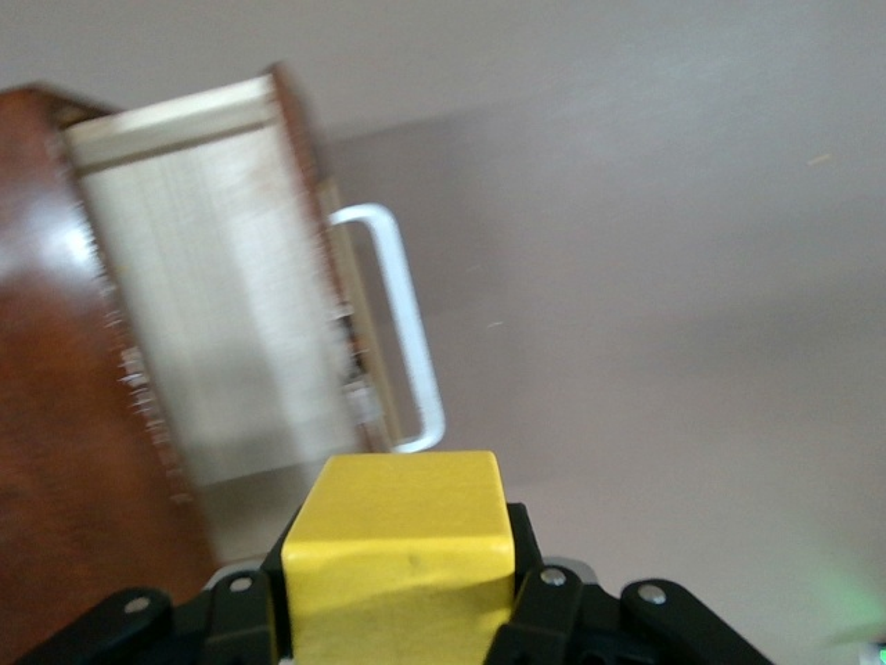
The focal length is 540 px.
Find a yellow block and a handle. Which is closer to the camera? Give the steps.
Yellow block: pixel (398, 547), depth ≈ 11.5 cm
Handle: pixel (374, 215), depth ≈ 34.0 cm
Depths: 11.5 < 34.0
Closer: yellow block
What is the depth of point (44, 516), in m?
0.316
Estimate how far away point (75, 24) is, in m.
0.447
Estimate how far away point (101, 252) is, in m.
0.293
